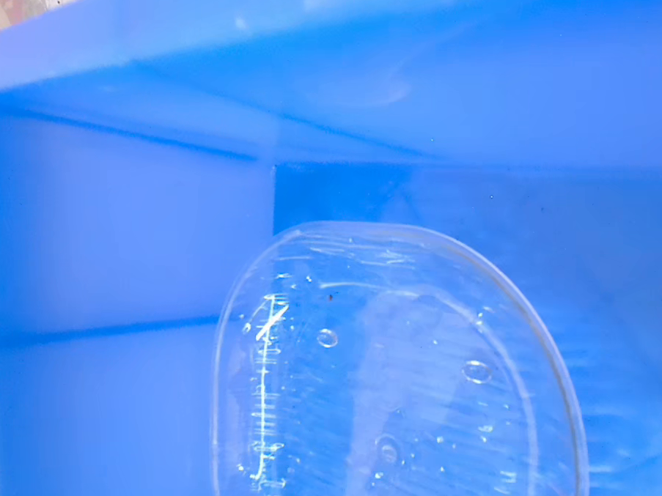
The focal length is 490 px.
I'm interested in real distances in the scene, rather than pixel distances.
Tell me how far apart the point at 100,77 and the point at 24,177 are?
0.243ft

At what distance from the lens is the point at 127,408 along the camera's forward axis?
0.616ft

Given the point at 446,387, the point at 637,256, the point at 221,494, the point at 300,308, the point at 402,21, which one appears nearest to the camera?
the point at 402,21

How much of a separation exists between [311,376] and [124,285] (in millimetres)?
69

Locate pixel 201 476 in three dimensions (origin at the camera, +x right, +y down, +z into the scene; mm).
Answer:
(-51, 87, 207)

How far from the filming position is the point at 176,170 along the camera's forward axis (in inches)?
7.54

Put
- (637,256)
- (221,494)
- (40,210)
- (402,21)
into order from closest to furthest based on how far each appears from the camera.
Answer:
1. (402,21)
2. (637,256)
3. (40,210)
4. (221,494)

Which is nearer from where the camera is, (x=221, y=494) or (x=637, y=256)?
(x=637, y=256)

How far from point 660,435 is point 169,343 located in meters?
0.17

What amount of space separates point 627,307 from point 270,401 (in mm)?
138

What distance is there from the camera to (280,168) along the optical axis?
0.700 ft

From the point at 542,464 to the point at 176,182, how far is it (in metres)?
0.15

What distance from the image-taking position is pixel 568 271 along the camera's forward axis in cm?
12.3

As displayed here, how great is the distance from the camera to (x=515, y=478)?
13.1 centimetres

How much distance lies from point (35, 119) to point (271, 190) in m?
0.08

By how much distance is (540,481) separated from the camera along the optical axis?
4.92 inches

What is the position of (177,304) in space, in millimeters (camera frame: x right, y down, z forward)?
(-54, 21, 196)

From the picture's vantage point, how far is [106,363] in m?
0.18

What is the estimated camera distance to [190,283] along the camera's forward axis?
0.20m

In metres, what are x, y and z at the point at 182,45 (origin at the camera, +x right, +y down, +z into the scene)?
(-0.019, -0.025, 0.077)

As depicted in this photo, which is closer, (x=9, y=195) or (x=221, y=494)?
(x=9, y=195)

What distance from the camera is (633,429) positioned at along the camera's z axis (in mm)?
108

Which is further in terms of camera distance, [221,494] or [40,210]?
[221,494]
